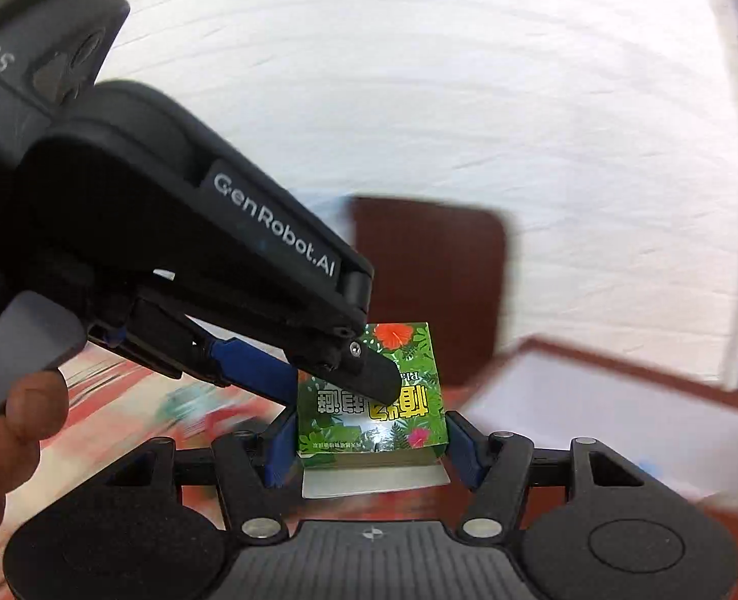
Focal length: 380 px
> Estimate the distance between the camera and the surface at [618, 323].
It's about 0.455 m away.
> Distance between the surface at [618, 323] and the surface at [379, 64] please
My estimate is 0.486 m.
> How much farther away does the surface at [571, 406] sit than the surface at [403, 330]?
It's 0.108 m deeper.
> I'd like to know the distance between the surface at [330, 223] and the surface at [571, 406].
Best guess: 0.337 m.
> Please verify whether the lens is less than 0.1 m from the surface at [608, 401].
No.
